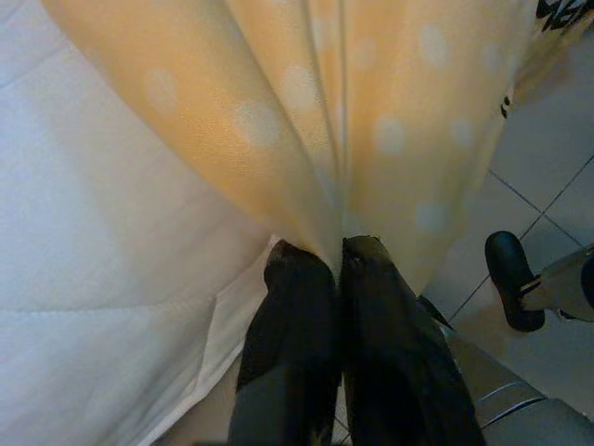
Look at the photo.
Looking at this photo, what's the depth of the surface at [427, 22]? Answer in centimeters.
10.2 cm
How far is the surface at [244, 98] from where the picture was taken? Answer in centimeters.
7.0 cm
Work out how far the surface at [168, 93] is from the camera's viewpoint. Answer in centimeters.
7.3 cm
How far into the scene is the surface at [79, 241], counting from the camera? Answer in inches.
5.9 in
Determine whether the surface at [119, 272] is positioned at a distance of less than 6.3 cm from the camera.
No
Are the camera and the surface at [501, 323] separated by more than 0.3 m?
Yes
